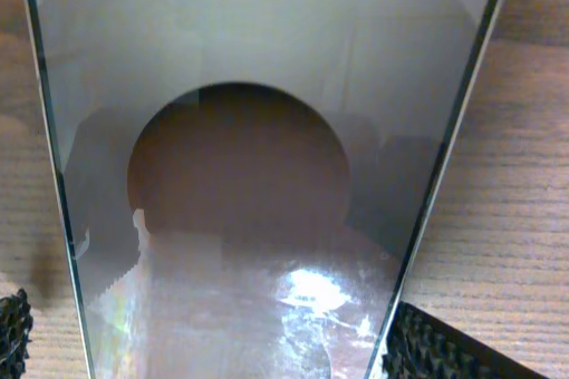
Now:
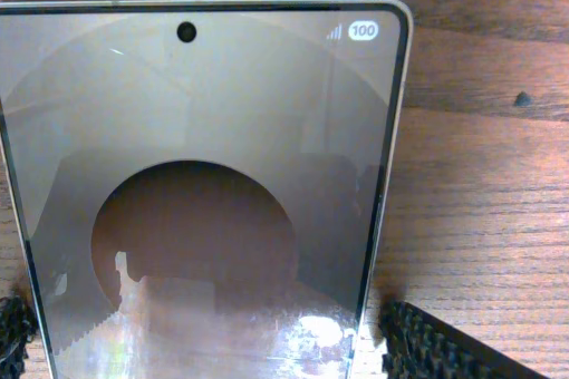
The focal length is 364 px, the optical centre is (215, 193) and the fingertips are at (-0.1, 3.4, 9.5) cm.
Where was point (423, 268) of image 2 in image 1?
[473, 221]
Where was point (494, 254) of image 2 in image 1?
[554, 211]
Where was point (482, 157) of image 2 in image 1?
[562, 101]
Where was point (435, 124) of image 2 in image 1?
[515, 58]
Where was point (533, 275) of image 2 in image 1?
out of view
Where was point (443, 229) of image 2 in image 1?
[503, 180]
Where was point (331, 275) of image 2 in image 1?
[387, 221]
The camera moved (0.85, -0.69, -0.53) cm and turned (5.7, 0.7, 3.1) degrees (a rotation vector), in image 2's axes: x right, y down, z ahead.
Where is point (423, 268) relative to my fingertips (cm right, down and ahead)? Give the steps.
Match in image 1: (473, 221)
Lens distortion: small
Corrected for the turn = (473, 221) rotated by (-5.7, -0.7, -3.1) degrees = (471, 243)
Parallax in x = 471 - 423 = 48 px
Pixels from centre = 471 - 215 = 256 px
Depth = (focal length × move right - pixels from centre × move ahead) / parallax = (364 × 0.85 - 256 × (-0.53)) / 48 = (309.4 - (-135.68)) / 48 = 445.08 / 48 = 9.3 cm
Right of the camera = (x - centre x) × depth / focal length = (423 - 215) × 9.3 / 364 = 5.3 cm
Down from the camera = (y - centre y) × depth / focal length = (268 - 193) × 9.3 / 364 = 1.9 cm
From the fingertips = (right, down, depth) - fingertips = (5.3, 1.9, 9.3) - (-0.1, 3.4, 9.5) = (5.4, -1.5, -0.2) cm
Between the fingers? no
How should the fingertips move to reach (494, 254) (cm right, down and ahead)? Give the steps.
Match in image 1: (554, 211)
Lens distortion: small
Corrected for the turn = (554, 211) rotated by (-5.7, -0.7, -3.1) degrees = (550, 229)
Parallax in x = 550 - 494 = 56 px
Pixels from centre = 550 - 215 = 335 px
Depth = (focal length × move right - pixels from centre × move ahead) / parallax = (364 × 0.85 - 335 × (-0.53)) / 56 = (309.4 - (-177.55)) / 56 = 486.95 / 56 = 8.7 cm
Right of the camera = (x - centre x) × depth / focal length = (494 - 215) × 8.7 / 364 = 6.7 cm
Down from the camera = (y - centre y) × depth / focal length = (254 - 193) × 8.7 / 364 = 1.5 cm
From the fingertips = (right, down, depth) - fingertips = (6.7, 1.5, 8.7) - (-0.1, 3.4, 9.5) = (6.8, -1.9, -0.8) cm
Between the fingers? no
